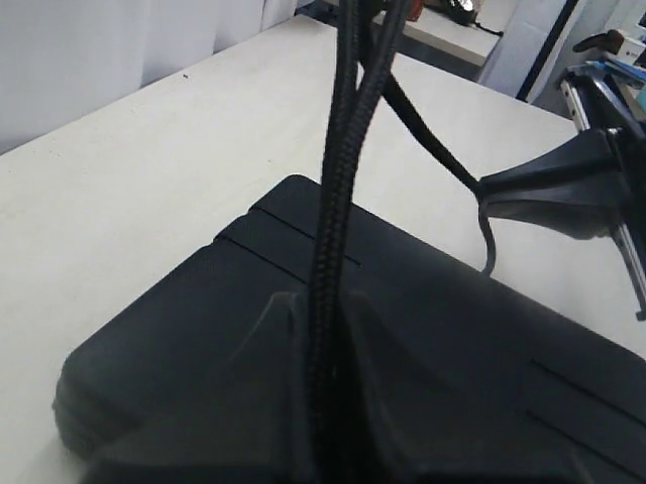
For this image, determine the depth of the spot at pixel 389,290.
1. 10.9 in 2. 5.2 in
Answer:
1.
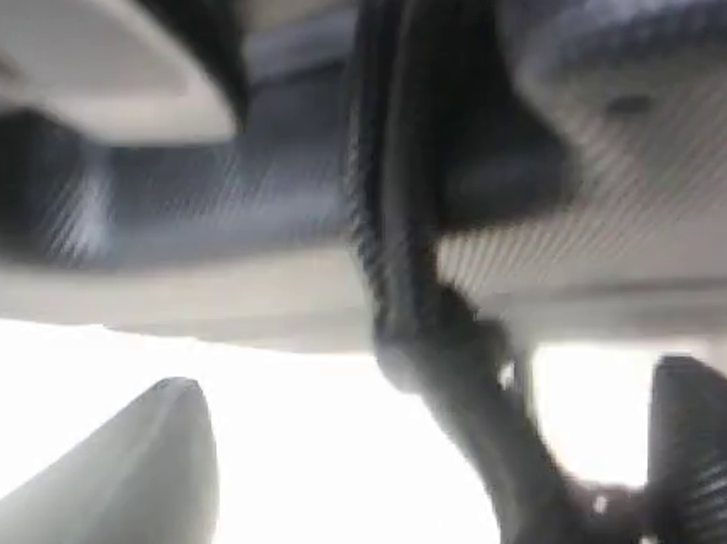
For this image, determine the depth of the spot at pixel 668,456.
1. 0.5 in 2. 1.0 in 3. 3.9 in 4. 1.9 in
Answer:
3.
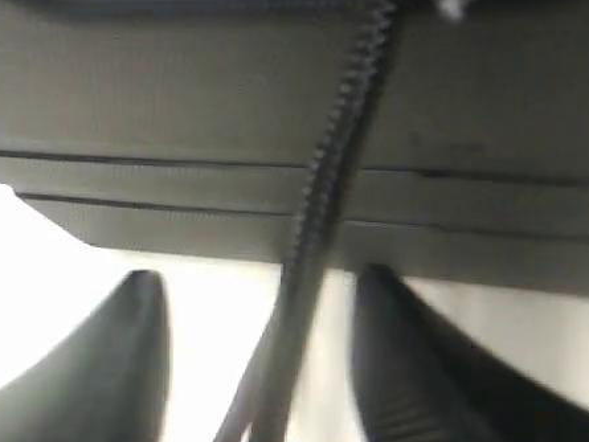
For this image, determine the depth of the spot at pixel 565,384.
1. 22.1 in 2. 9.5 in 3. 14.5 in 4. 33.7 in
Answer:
2.
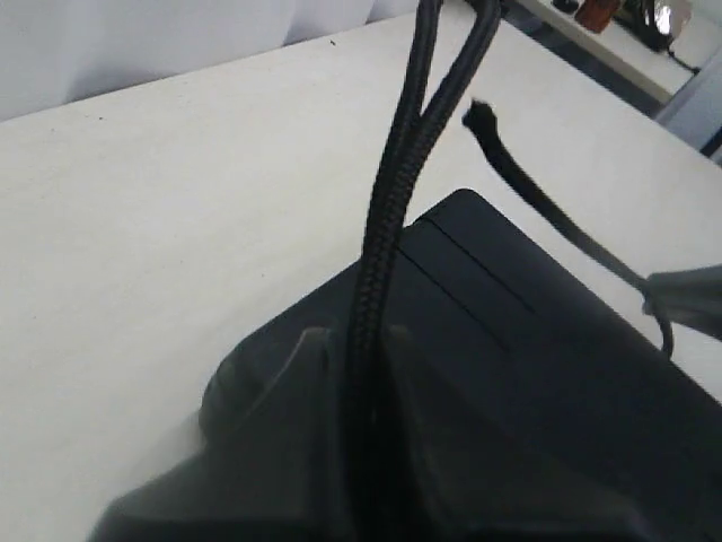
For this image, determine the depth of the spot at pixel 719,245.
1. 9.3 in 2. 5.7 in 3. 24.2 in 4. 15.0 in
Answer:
3.
